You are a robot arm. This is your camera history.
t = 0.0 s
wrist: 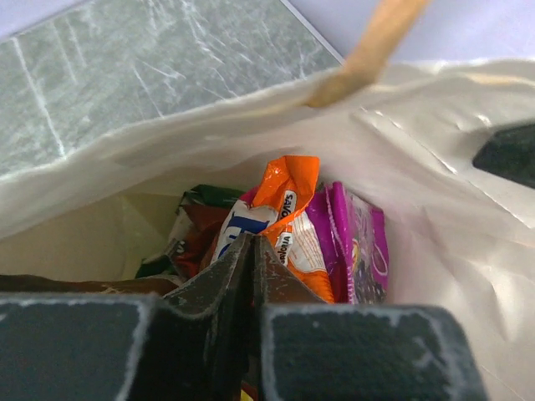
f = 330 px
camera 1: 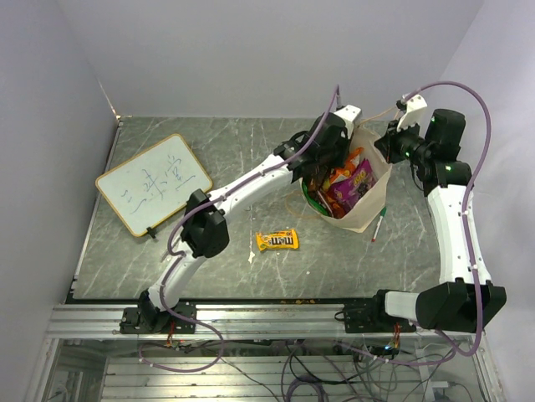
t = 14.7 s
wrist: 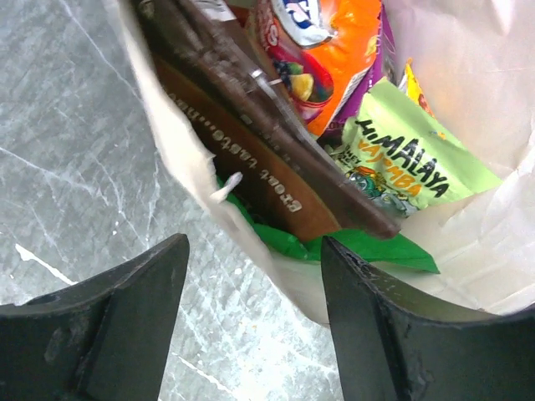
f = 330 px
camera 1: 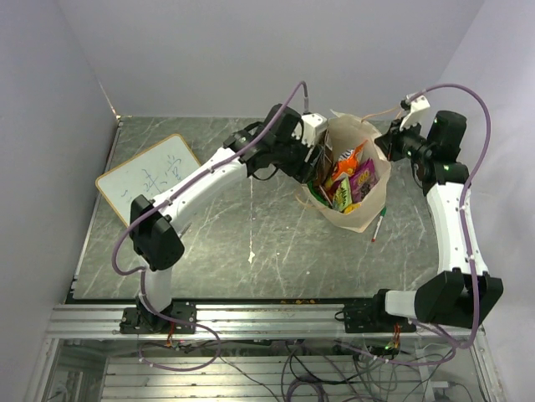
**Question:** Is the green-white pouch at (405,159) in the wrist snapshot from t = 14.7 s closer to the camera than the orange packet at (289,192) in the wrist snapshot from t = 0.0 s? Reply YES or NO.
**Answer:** NO.

